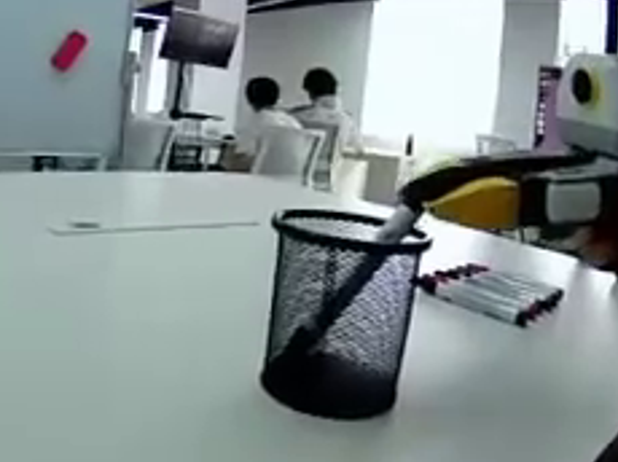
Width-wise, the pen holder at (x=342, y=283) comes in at 73 millimeters.
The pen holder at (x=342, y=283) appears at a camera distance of 280 millimeters.
